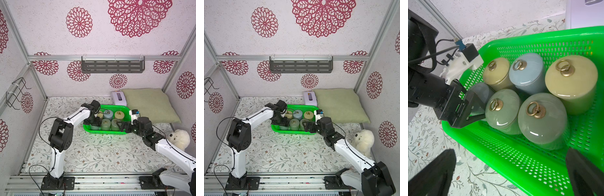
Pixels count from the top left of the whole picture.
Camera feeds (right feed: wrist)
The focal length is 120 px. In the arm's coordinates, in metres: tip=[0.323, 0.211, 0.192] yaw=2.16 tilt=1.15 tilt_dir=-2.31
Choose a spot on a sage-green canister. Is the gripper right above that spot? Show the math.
Sage-green canister: pixel (502, 109)
Going straight down, the gripper lands at: (553, 170)
Offset right in the image ≈ -0.063 m
Offset up in the image ≈ 0.089 m
Image right, in the arm's axes = (cos(yaw), sin(yaw)) = (cos(2.16), sin(2.16)) = (-0.556, 0.831)
Image up, in the arm's axes = (-sin(yaw), cos(yaw)) = (-0.831, -0.556)
Move = offset right · image right + offset up · image up = -0.063 · (-0.556, 0.831) + 0.089 · (-0.831, -0.556) = (-0.039, -0.102) m
Target = tip + move = (0.323, 0.211) + (-0.039, -0.102) = (0.284, 0.109) m
Length of the move = √((-0.039)² + (-0.102)²) = 0.109 m
Lined up (within 0.02 m)? 0.109 ≥ 0.02, so no
